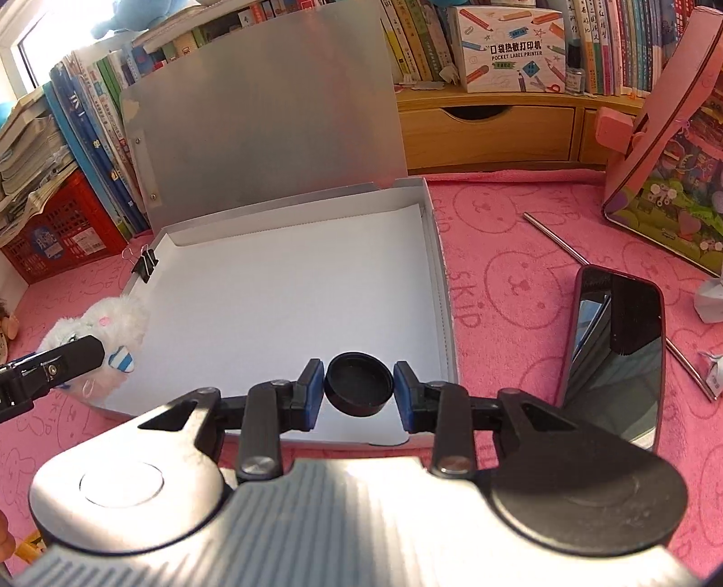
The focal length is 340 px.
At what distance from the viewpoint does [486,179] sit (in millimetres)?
323

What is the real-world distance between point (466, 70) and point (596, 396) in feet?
1.02

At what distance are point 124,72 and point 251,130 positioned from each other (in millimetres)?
200

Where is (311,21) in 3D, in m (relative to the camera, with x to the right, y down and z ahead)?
(-0.044, -0.250, 0.242)

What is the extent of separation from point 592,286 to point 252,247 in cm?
30.7

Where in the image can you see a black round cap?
(359,384)

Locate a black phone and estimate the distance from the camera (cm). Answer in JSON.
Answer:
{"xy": [614, 347], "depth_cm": 17.0}

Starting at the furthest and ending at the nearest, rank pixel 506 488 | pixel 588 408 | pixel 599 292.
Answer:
pixel 599 292 > pixel 588 408 > pixel 506 488

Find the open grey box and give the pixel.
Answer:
(435, 252)

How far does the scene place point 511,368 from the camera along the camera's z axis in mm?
198

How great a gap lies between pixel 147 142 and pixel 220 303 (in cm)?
22.6

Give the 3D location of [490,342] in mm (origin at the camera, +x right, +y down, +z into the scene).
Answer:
(89, 37, 215)

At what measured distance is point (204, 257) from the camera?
33.6 cm

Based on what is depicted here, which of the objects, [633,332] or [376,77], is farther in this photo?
[376,77]

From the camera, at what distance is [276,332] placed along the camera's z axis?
25.1 centimetres

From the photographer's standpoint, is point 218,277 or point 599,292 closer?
point 599,292

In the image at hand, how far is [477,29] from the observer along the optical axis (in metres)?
0.24

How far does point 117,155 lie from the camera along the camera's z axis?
0.33m

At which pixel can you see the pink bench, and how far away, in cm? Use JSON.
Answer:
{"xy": [519, 280], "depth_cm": 24.3}

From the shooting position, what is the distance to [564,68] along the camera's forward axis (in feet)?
0.82

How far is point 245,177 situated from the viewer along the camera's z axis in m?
0.34
